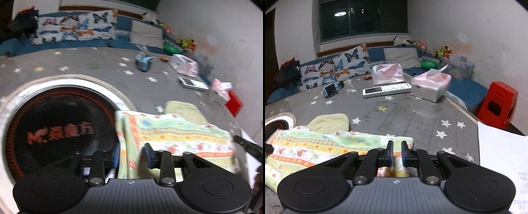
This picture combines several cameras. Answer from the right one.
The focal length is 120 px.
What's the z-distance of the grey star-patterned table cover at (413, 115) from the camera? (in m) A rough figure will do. 0.27
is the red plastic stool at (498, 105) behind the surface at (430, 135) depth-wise yes
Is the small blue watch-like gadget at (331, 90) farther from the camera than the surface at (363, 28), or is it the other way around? surface at (363, 28)
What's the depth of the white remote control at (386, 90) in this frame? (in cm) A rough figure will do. 35
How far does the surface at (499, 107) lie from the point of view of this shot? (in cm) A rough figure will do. 81
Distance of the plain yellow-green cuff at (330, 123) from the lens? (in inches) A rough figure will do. 9
